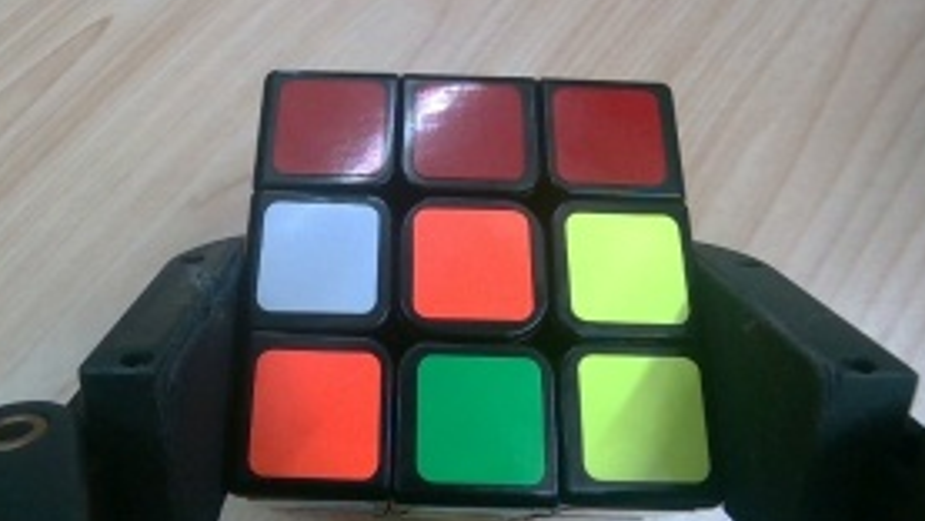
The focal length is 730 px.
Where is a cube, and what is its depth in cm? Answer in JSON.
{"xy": [469, 282], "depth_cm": 9.3}
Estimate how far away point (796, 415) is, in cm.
7.2
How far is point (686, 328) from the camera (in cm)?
9.2
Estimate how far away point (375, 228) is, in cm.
9.6
